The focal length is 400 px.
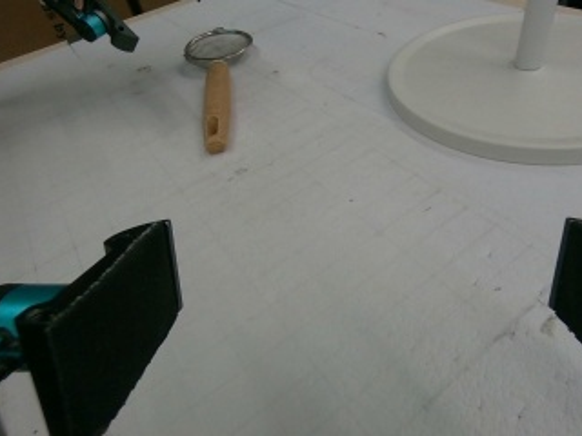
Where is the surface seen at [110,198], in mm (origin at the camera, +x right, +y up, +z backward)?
(-123, 13, -280)

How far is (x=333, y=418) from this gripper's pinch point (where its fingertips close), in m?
0.08

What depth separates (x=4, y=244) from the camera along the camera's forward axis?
10.50 inches

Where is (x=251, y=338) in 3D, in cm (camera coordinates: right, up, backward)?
(-1.7, -5.5, -18.1)

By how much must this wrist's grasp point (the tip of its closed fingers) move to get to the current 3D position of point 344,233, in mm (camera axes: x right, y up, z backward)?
(12, -2, -103)

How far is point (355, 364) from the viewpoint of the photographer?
0.16m

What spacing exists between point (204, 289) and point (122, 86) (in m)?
0.30

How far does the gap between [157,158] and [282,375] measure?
202mm

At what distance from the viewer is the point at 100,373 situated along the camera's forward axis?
0.07 m

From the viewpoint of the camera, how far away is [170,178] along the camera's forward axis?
282mm

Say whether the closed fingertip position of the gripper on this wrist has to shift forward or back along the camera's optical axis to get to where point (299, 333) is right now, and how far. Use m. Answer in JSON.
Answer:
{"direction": "forward", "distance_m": 0.067}

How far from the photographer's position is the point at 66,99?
418mm

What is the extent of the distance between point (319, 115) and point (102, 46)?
36.5cm

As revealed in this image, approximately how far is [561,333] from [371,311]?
7.7 centimetres

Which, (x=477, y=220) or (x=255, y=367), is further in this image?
(x=477, y=220)

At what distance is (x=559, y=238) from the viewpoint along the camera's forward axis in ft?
0.60

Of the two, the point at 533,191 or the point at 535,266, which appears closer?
the point at 535,266

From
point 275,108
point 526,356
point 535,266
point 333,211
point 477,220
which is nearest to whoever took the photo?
point 526,356

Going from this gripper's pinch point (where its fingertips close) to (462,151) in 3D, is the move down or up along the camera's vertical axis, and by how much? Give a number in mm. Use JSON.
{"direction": "up", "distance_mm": 49}

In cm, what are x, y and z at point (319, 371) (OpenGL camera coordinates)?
(1.2, -6.4, -16.4)

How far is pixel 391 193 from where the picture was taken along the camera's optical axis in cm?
22.9

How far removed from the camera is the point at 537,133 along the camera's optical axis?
226mm

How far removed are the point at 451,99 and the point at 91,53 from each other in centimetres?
44.7

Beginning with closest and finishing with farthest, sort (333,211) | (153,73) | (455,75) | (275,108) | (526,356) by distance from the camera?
(526,356), (333,211), (455,75), (275,108), (153,73)

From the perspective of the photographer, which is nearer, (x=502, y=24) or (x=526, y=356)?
(x=526, y=356)

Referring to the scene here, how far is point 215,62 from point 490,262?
303 millimetres

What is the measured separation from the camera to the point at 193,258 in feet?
0.74
